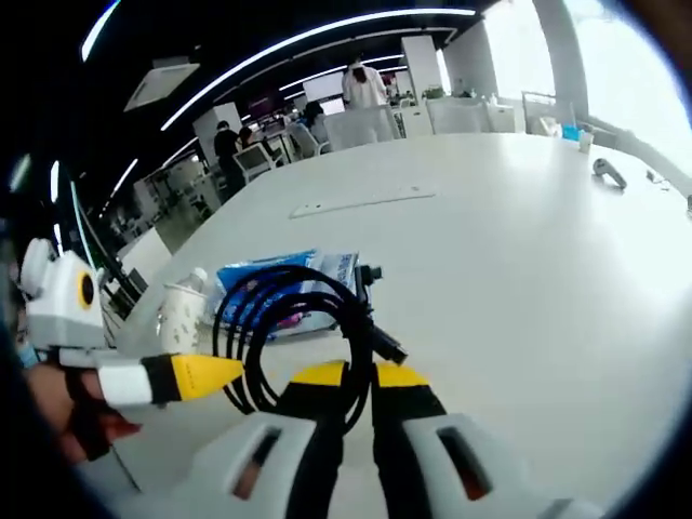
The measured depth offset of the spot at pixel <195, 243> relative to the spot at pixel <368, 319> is 17 inches.
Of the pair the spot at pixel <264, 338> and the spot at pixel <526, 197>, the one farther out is the spot at pixel <526, 197>.
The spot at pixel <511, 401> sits 5 inches from the camera.
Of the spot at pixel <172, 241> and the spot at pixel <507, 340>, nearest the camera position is the spot at pixel <507, 340>.
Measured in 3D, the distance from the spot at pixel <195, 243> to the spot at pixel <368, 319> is 26 inches.
